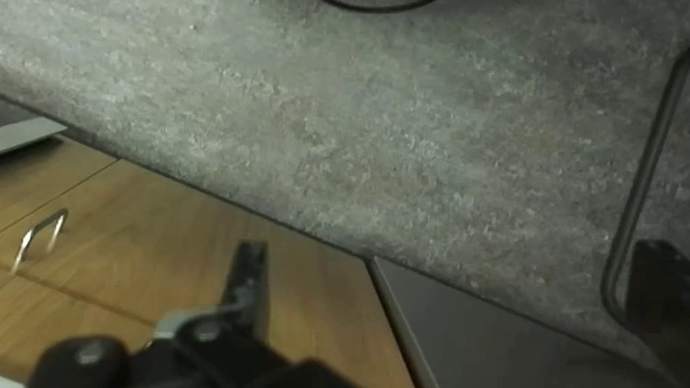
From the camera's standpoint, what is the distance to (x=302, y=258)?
100.4 centimetres

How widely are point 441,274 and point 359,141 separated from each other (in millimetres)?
307

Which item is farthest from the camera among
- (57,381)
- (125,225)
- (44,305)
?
(125,225)

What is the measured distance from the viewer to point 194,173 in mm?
1228

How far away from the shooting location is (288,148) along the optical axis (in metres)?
1.236

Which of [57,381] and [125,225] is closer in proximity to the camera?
[57,381]

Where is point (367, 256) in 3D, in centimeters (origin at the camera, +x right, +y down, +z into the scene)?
(4.2, 12.0, 128.9)

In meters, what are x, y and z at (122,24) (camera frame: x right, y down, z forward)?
(-0.394, -0.301, 1.163)

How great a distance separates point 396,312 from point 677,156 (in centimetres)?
72.0

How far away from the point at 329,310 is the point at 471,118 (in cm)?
56.8

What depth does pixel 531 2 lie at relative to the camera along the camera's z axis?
4.014 feet

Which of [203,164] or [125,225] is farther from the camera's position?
[203,164]

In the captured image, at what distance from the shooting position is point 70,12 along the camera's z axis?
115.1 centimetres

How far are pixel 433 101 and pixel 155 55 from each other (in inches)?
20.12

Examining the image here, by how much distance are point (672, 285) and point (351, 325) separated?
704 mm

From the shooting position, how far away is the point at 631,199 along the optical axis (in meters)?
1.312

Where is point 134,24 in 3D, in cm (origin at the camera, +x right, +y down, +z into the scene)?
(-37.3, -30.1, 116.5)

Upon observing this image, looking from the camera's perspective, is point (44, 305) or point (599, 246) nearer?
point (44, 305)

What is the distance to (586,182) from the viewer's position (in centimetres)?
130.3

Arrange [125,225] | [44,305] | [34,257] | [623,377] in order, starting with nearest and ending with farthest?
[44,305] → [34,257] → [125,225] → [623,377]

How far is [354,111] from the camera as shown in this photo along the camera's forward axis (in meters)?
1.234

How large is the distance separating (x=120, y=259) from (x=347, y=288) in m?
0.364

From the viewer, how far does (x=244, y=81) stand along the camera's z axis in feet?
3.949
